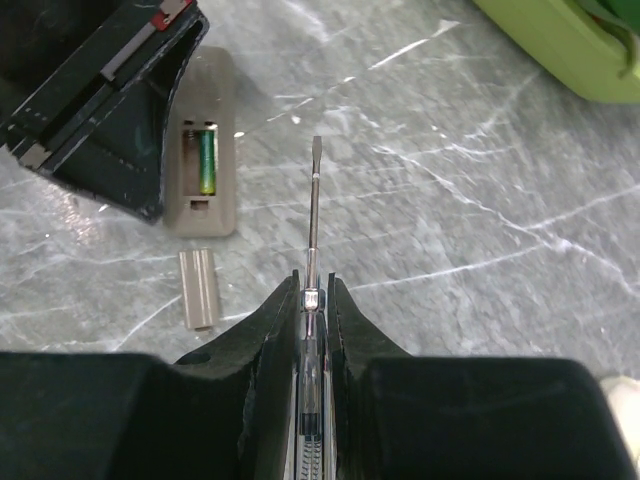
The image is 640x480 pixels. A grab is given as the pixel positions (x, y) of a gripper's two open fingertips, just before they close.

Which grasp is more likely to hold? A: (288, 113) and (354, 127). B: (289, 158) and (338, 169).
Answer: B

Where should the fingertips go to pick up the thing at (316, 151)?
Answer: [[287, 157], [340, 175]]

